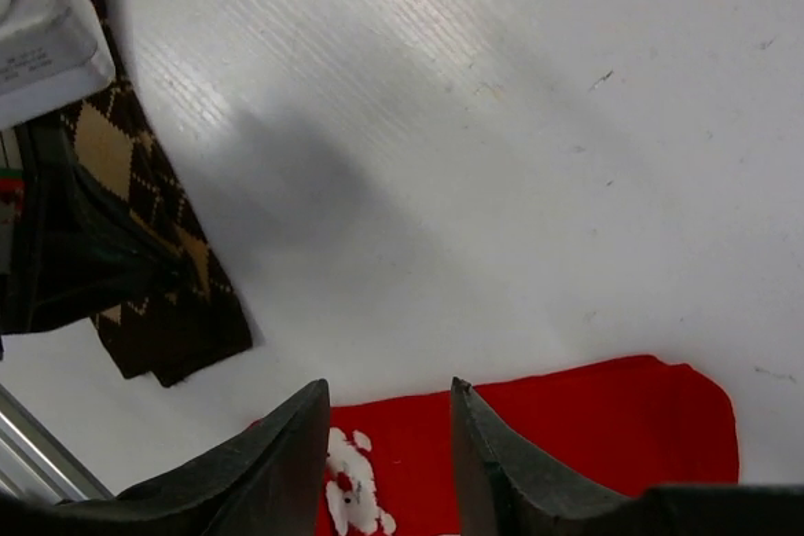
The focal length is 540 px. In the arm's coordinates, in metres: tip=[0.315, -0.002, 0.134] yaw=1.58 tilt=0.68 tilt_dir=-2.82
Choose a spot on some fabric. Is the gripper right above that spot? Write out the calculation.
Fabric: pixel (638, 422)
Where the gripper would land: (459, 306)
Gap right in the picture ≈ 0.087 m
Gap up in the picture ≈ -0.048 m
Picture right, in the arm's axes = (cos(yaw), sin(yaw)) = (cos(1.58), sin(1.58)) = (-0.009, 1.000)
Picture up, in the arm's axes = (-sin(yaw), cos(yaw)) = (-1.000, -0.009)
Move = gap right × picture right + gap up × picture up = 0.087 × (-0.009, 1.000) + (-0.048) × (-1.000, -0.009) = (0.047, 0.087) m
New position = tip + move = (0.315, -0.002) + (0.047, 0.087) = (0.362, 0.085) m
Length of the move = √(0.047² + 0.087²) = 0.099 m
Lined up (within 0.02 m)? 0.099 ≥ 0.02, so no
